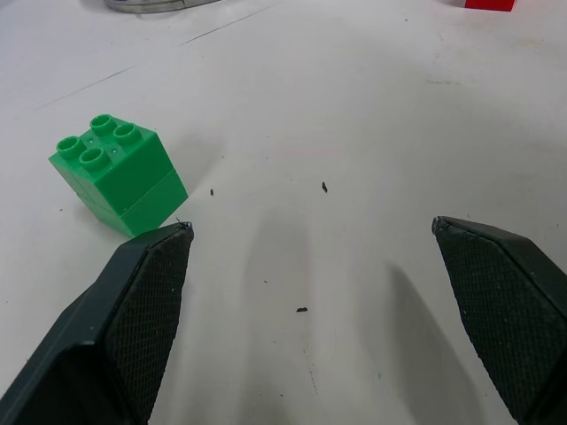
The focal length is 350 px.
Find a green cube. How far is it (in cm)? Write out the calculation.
Pixel: (118, 173)
Edge pixels: (88, 129), (162, 220)
Size in pixels = √((162 − 88)² + (220 − 129)²) = 117 px
True size ≈ 4.5 cm
Distance = focal length × true size ÷ size in pixels = 350 × 4.5 ÷ 117 = 13.5 cm
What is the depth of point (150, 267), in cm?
7.1
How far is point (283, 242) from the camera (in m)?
0.139
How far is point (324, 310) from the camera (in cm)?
11.8
